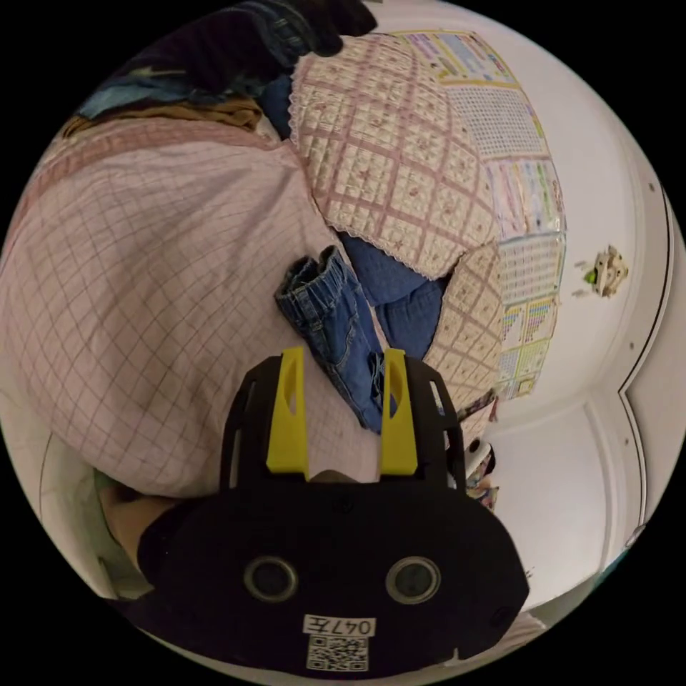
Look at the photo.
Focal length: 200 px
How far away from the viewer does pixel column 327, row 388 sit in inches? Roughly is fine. 22 inches.
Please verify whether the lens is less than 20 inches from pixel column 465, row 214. No.
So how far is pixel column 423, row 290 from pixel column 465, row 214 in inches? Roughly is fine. 21 inches.
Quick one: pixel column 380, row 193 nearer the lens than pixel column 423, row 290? Yes.
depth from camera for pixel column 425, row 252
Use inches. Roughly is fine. 36 inches.
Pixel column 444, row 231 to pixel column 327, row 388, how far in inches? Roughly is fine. 39 inches.
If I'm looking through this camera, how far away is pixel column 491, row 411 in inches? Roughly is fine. 91 inches.
